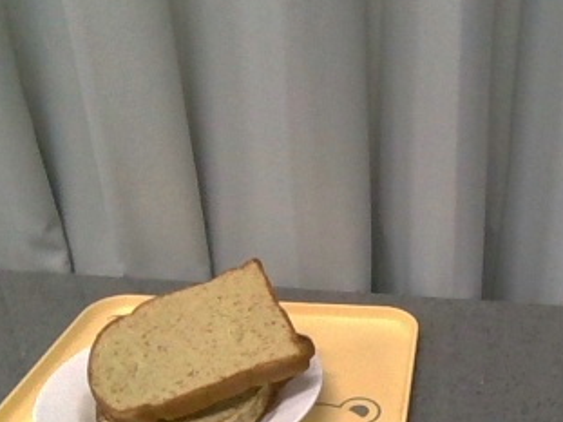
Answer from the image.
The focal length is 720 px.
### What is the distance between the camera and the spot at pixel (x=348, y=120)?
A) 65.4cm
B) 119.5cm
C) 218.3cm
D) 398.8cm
A)

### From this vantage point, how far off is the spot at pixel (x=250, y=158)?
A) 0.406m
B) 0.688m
B)

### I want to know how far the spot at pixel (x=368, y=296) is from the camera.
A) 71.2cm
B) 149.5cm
A)

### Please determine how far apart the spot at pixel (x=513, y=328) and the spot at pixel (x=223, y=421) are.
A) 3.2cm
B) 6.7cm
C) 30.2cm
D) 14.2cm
C)

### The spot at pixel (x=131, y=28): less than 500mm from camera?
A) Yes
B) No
B)

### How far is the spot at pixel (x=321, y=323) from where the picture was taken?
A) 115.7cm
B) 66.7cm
B)

